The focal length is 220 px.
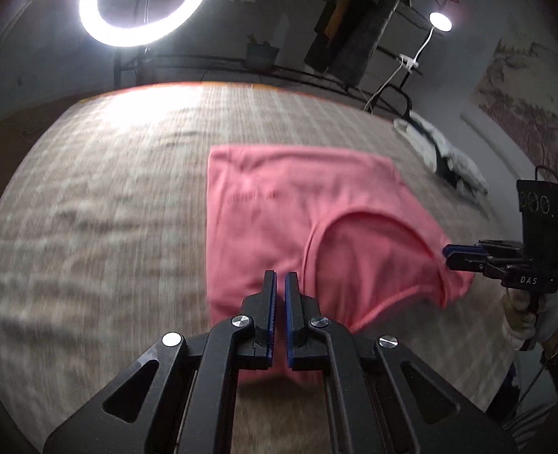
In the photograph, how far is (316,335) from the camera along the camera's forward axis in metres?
0.078

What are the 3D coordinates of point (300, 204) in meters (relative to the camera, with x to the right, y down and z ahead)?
(0.019, -0.021, 0.201)

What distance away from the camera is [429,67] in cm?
102.3

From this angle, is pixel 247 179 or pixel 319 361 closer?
pixel 319 361

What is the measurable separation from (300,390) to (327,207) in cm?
15.9

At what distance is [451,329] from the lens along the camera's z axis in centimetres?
16.5

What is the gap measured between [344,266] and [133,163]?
23.0 cm

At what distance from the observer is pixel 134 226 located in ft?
0.493

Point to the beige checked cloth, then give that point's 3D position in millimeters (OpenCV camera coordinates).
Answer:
(99, 218), at (-155, -7, 145)

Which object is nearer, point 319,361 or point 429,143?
point 319,361

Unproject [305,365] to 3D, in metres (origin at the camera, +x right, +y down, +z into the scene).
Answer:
(0.009, 0.051, 0.070)

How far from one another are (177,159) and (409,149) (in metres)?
0.464

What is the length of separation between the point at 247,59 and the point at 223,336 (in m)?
1.055

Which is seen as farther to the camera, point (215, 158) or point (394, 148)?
point (394, 148)

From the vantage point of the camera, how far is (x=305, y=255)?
17.0cm

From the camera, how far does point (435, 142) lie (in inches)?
14.73

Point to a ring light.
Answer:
(135, 16)

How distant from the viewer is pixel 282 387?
114mm

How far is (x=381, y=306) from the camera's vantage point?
16.6 cm
